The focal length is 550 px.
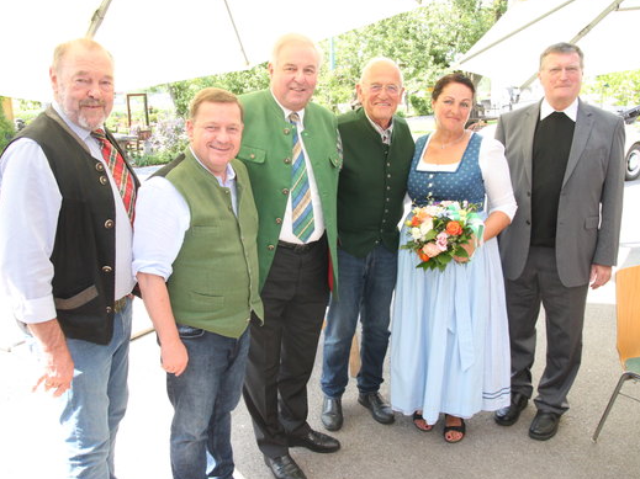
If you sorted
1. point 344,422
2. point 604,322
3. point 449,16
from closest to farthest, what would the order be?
point 344,422, point 604,322, point 449,16

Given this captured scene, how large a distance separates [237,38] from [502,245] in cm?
236

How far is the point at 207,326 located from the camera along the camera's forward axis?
2257 mm

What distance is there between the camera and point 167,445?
131 inches

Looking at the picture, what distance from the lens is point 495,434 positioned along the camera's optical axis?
340 cm

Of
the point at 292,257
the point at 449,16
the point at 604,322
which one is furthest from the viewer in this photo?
the point at 449,16

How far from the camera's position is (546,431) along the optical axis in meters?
3.33

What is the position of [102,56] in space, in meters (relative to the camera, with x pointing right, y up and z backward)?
(-0.81, 0.68, -2.03)

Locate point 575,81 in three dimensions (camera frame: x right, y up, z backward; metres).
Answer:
(1.45, 0.90, -3.13)

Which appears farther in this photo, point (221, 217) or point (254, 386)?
point (254, 386)

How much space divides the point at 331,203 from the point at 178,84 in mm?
21514

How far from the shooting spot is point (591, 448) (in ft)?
10.6

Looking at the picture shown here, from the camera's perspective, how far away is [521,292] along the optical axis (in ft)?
11.4

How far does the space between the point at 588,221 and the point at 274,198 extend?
1.84 meters

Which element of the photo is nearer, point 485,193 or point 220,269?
point 220,269

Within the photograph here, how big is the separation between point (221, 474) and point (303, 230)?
129cm

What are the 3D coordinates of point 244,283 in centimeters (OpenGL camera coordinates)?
(-32, -19, -233)

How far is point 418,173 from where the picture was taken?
3.20m

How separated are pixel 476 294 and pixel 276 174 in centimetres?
133

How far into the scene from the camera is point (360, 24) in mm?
4134

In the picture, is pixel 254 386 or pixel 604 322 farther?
pixel 604 322

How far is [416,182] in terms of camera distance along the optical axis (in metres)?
3.20

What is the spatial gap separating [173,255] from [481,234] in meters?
1.69
